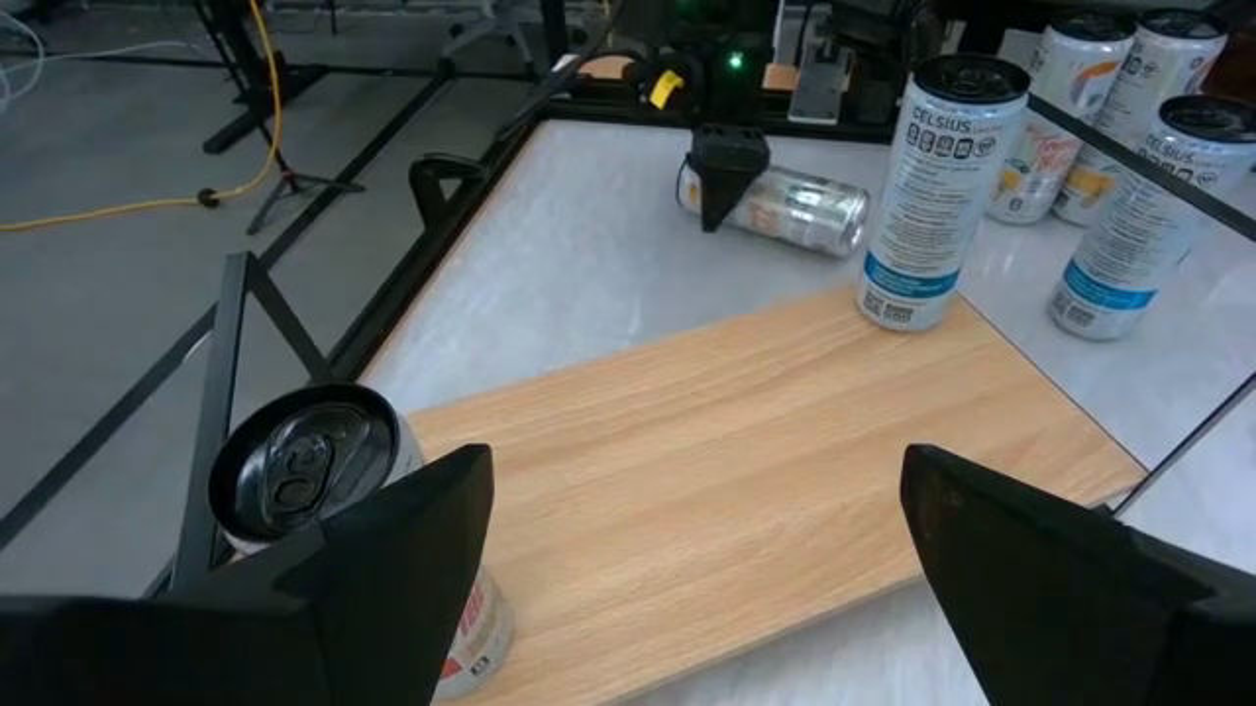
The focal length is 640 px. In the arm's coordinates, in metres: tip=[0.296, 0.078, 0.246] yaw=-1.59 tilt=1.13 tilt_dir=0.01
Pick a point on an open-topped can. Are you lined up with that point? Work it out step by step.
Open-topped can: pixel (316, 471)
Going straight down, the gripper lands: below the picture
Gap right in the picture ≈ -0.105 m
Gap up in the picture ≈ 0.042 m
Picture right, in the arm's axes = (cos(yaw), sin(yaw)) = (cos(-1.59), sin(-1.59)) = (-0.019, -1.000)
Picture up, in the arm's axes = (-sin(yaw), cos(yaw)) = (1.000, -0.019)
Move = gap right × picture right + gap up × picture up = -0.105 × (-0.019, -1.000) + 0.042 × (1.000, -0.019) = (0.044, 0.104) m
Goal = tip + move = (0.296, 0.078) + (0.044, 0.104) = (0.340, 0.182) m
Length of the move = √(0.044² + 0.104²) = 0.113 m
Lined up (within 0.02 m)? 0.113 ≥ 0.02, so no
